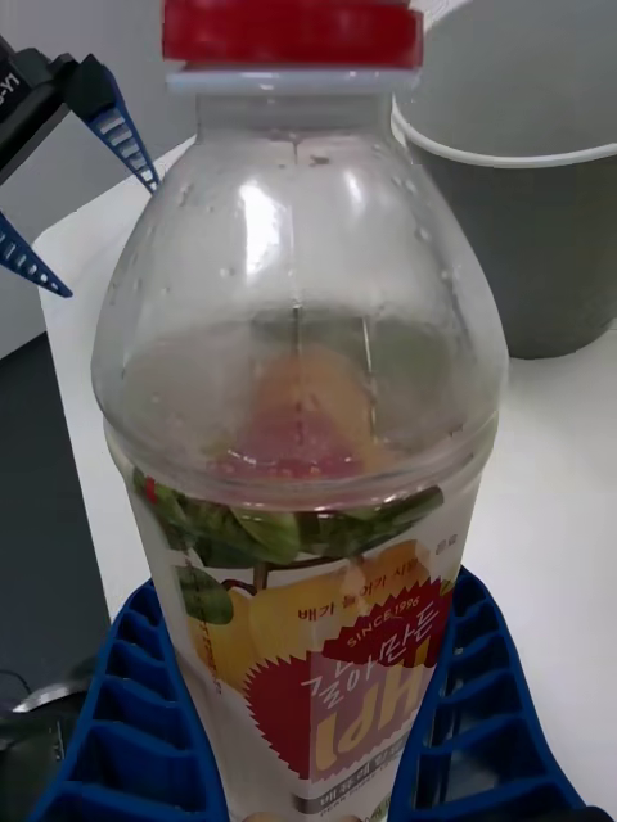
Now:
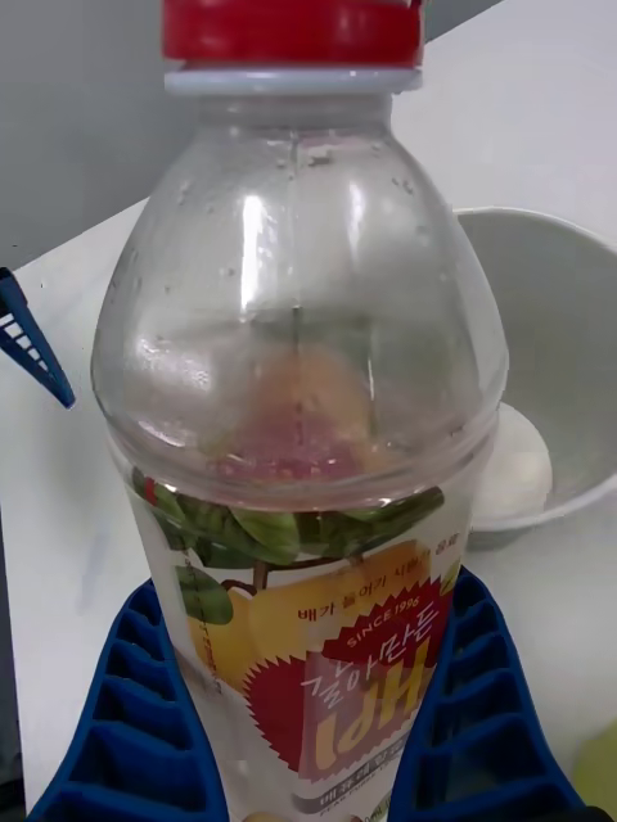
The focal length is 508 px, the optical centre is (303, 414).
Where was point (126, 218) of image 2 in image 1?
[166, 161]
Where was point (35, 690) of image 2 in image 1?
[117, 558]
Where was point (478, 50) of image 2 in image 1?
out of view
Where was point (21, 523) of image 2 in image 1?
[88, 417]
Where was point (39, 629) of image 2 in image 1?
[116, 504]
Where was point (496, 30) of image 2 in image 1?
out of view
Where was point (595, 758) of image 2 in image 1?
out of view
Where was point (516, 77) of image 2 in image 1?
out of view
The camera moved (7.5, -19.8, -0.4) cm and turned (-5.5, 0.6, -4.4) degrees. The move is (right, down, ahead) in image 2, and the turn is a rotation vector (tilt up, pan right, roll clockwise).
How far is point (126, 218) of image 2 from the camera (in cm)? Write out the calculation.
Same point in image 1: (166, 161)
Lens distortion: small
With the camera's turn undone = (166, 161) rotated by (5.5, -0.6, 4.4) degrees = (175, 85)
Parallax in y = 85 − 218 = -133 px
Pixels from centre = 85 − 414 = -329 px
Depth = (focal length × move down − pixels from centre × move ahead) ÷ parallax = (508 × (-19.8) − (-329) × (-0.4)) ÷ (-133) = (-10058.4 − 131.6) ÷ (-133) = -10190 ÷ (-133) = 76.6 cm
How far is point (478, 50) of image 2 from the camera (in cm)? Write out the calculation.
Same point in image 1: out of view, so can't triangulate
Depth ≈ 69.9 cm
